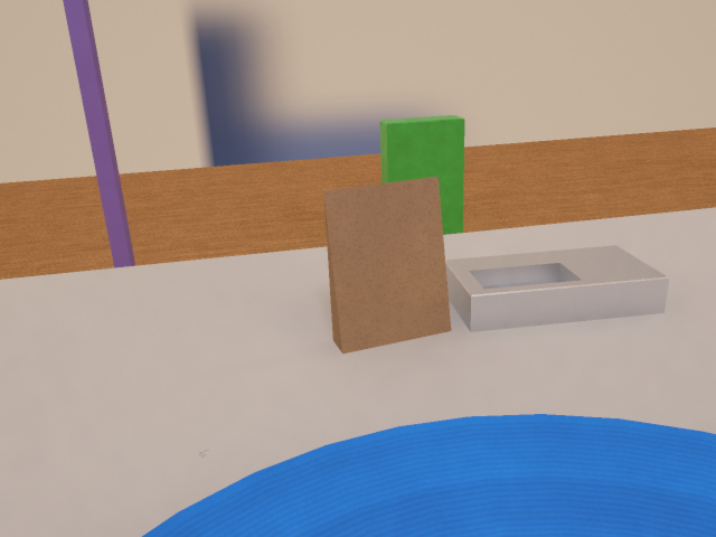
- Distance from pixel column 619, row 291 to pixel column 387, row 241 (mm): 103mm
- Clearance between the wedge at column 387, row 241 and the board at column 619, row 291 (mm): 7mm
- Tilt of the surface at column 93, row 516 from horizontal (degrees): 0 degrees
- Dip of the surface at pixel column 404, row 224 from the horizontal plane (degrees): 79 degrees
